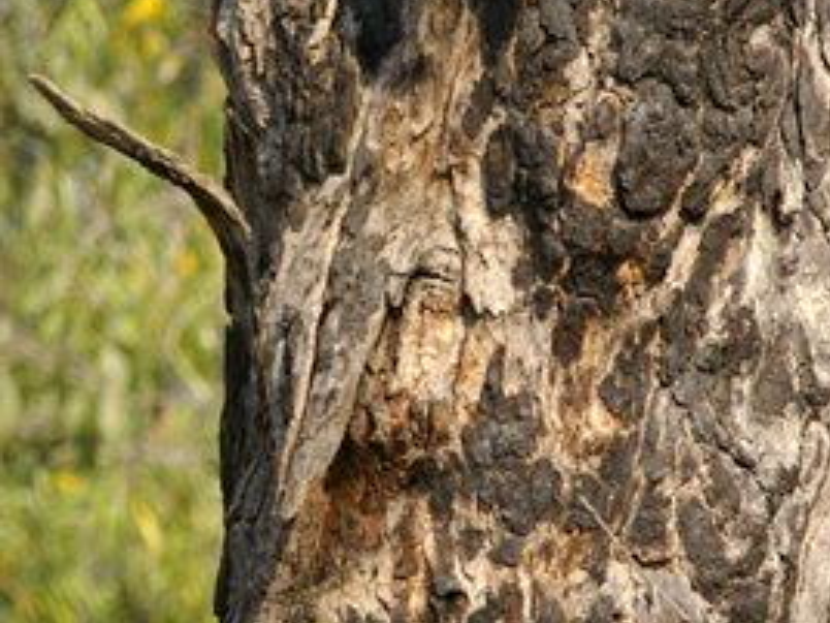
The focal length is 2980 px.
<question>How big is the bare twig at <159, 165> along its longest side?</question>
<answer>0.14 meters</answer>
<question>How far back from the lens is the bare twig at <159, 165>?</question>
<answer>1.52 meters</answer>
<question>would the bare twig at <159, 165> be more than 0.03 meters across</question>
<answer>no</answer>
